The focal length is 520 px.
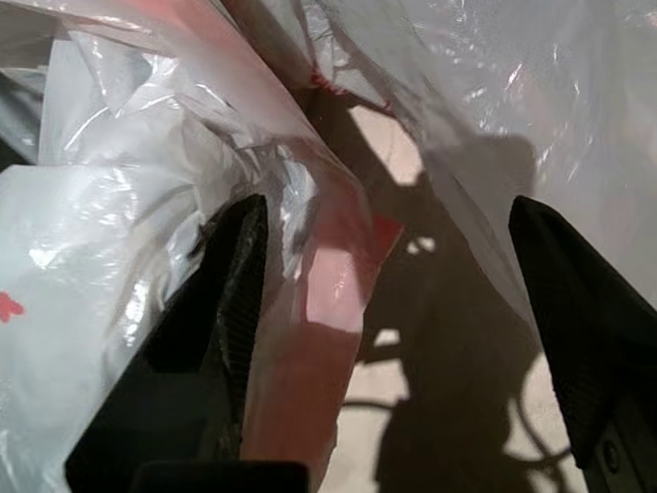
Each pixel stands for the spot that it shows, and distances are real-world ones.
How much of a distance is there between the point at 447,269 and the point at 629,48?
0.171 metres

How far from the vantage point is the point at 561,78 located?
17.3cm

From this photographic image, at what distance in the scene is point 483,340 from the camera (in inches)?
13.93

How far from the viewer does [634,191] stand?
0.195 meters

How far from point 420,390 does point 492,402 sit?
49 mm

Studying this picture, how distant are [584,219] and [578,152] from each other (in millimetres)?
28

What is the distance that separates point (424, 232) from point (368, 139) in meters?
0.076

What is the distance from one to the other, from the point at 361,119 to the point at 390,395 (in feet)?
0.640

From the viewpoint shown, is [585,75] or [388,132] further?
[388,132]

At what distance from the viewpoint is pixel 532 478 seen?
352mm

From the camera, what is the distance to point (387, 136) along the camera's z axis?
35.9 cm

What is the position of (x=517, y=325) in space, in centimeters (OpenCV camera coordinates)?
(12.9, 5.4, 35.0)

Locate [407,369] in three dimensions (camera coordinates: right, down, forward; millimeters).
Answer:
(55, 86, 365)

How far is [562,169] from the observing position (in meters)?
0.182

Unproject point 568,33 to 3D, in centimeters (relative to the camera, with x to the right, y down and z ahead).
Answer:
(8.1, -7.2, 16.9)

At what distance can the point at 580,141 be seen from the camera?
0.583ft

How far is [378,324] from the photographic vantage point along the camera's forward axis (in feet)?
1.210

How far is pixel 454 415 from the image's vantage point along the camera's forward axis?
0.360m

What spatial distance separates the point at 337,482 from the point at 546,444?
14.8cm
